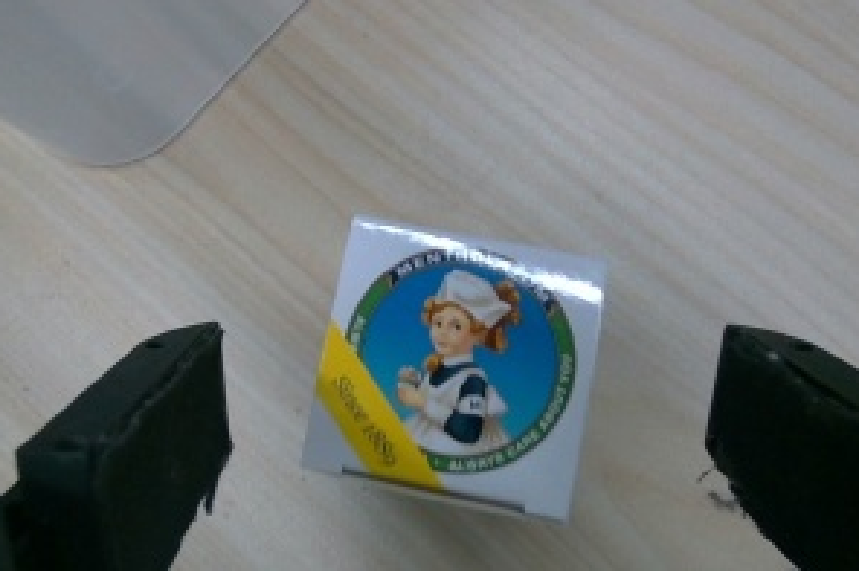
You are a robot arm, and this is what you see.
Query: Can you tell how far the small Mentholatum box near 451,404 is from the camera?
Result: 12.5 centimeters
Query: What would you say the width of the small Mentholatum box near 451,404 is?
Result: 5.3 centimeters
